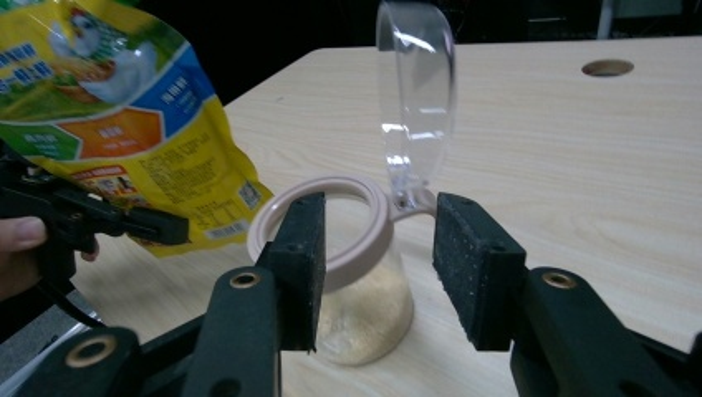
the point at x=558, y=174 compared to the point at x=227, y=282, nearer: The point at x=227, y=282.
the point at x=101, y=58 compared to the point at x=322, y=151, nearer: The point at x=101, y=58.
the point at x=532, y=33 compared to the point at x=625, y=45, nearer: The point at x=625, y=45.
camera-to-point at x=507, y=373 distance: 7.8 in.
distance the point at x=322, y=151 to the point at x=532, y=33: 77.7 in.
